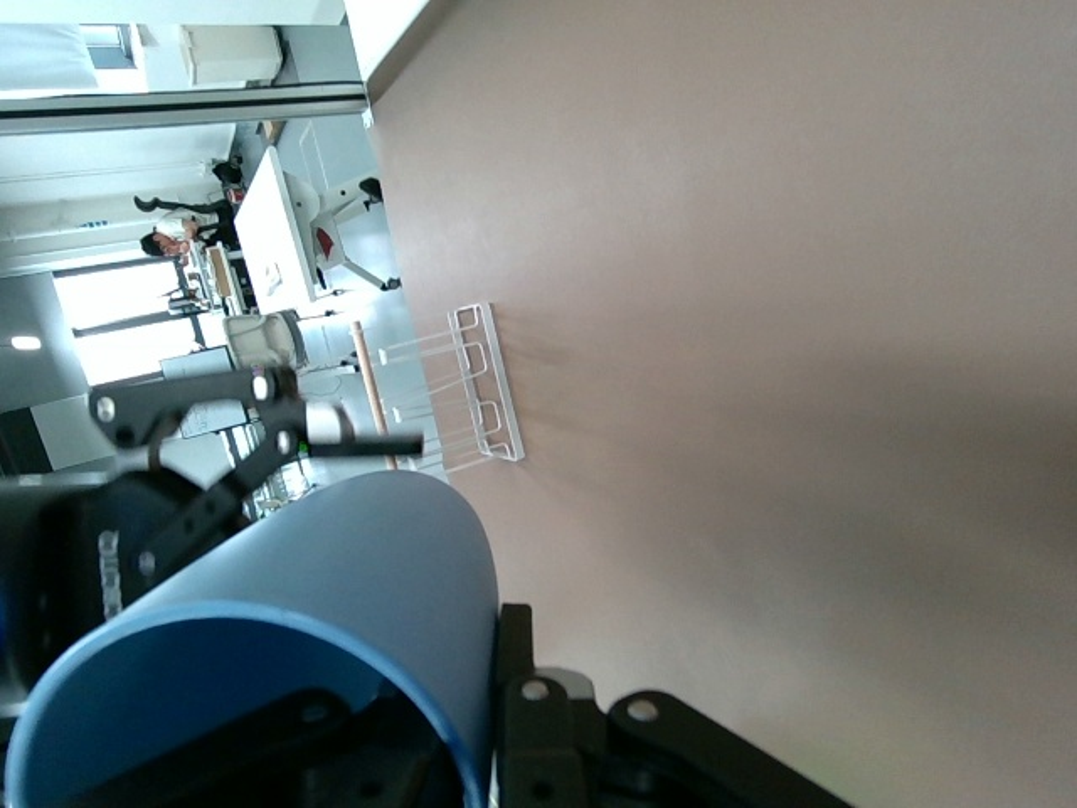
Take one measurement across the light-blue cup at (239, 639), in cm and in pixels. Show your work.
True size ≈ 6.9 cm
Endpoints: (81, 639), (493, 639)
Size in pixels = 493 - 81 = 412 px
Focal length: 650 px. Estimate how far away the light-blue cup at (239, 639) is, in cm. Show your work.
Depth = focal length · true size / size in pixels = 650 · 6.9 / 412 = 10.9 cm
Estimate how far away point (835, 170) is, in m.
0.407
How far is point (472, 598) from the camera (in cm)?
13.3
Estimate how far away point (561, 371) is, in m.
0.778
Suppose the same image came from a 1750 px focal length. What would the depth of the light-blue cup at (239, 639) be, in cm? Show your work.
Depth = focal length · true size / size in pixels = 1750 · 6.9 / 412 = 29.3 cm
